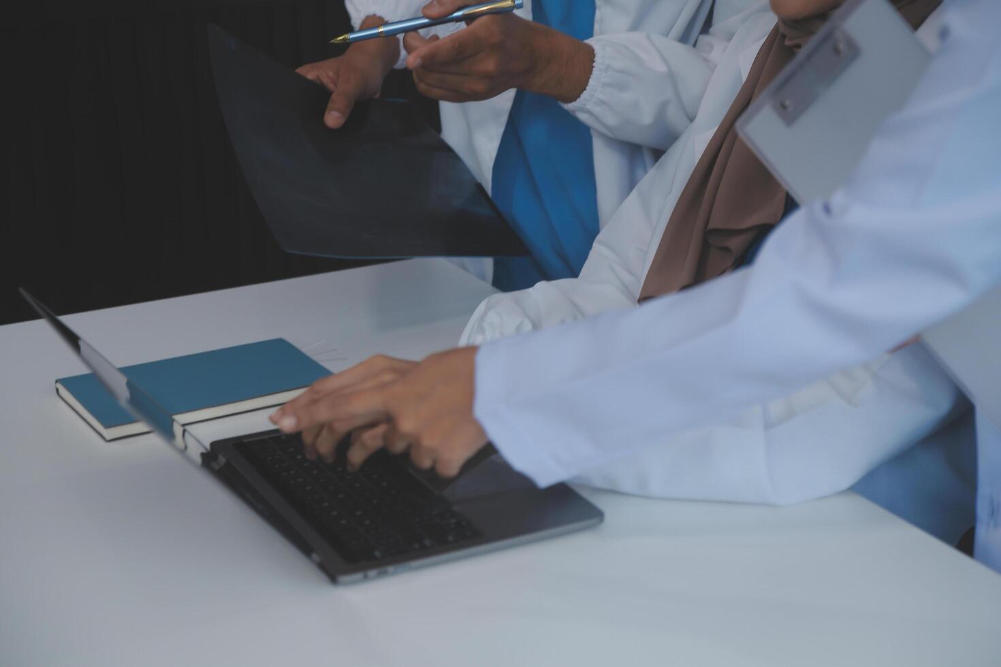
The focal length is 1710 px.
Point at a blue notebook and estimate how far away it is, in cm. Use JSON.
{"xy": [198, 386], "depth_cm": 142.1}
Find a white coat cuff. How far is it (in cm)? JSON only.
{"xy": [504, 422], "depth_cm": 110.7}
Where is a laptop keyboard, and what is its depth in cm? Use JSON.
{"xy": [360, 502], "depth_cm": 119.6}
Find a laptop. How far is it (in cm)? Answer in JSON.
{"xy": [364, 497], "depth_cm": 120.3}
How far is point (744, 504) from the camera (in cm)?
123.6
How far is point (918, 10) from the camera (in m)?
1.320
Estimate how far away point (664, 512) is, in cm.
122.8
